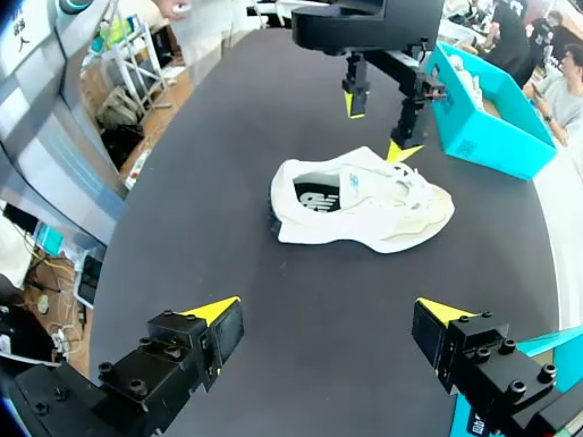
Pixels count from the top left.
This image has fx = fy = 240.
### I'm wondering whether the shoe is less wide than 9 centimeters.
no

